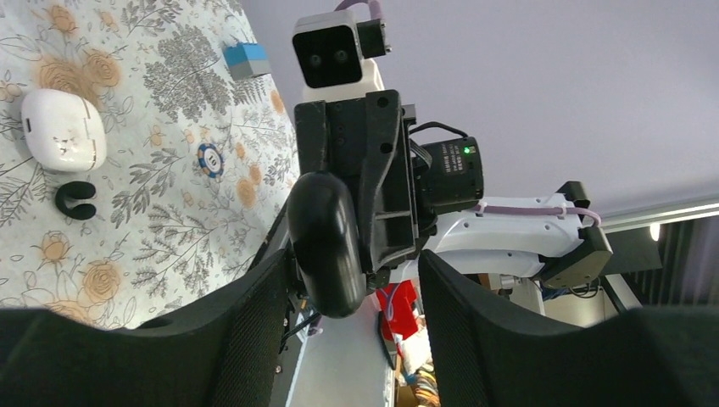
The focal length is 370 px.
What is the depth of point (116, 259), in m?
0.272
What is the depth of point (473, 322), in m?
0.079
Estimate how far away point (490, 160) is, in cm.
72.8
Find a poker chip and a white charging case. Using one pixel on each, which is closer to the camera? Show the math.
Poker chip: at (209, 158), depth ≈ 40.6 cm
White charging case: at (64, 129), depth ≈ 23.1 cm
Depths: 23.1 < 40.6
Closer to the camera: white charging case
